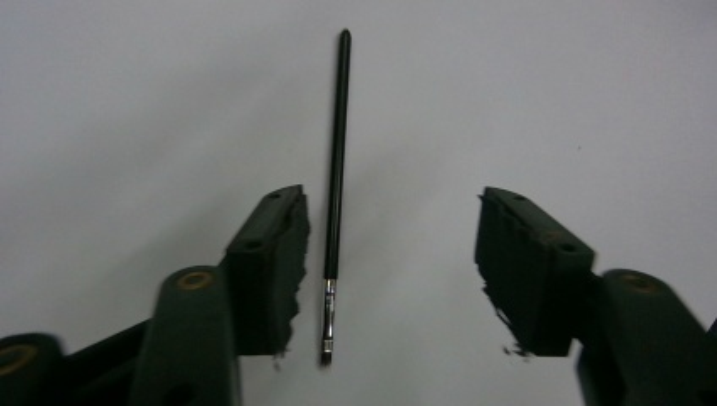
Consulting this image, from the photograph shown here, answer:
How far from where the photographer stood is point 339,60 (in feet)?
0.56

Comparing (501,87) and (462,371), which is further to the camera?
(501,87)

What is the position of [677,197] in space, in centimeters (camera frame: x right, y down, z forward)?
(17.3, -0.3, 19.6)

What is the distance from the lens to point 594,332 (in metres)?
0.07

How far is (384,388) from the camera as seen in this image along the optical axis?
0.15m

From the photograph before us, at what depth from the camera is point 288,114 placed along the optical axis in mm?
163

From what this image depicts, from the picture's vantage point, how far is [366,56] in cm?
17.4

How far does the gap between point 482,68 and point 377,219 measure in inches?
3.73

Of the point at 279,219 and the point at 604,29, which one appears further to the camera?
the point at 604,29

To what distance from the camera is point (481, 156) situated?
0.18 metres

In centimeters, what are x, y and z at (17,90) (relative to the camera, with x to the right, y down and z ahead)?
(-13.5, -4.5, 14.5)

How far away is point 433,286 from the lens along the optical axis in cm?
16.4

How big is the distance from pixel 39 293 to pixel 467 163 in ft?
0.60

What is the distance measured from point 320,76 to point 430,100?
5.4cm

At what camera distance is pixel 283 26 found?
6.63 inches

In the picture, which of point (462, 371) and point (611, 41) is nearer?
point (462, 371)

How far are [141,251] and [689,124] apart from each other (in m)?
0.28
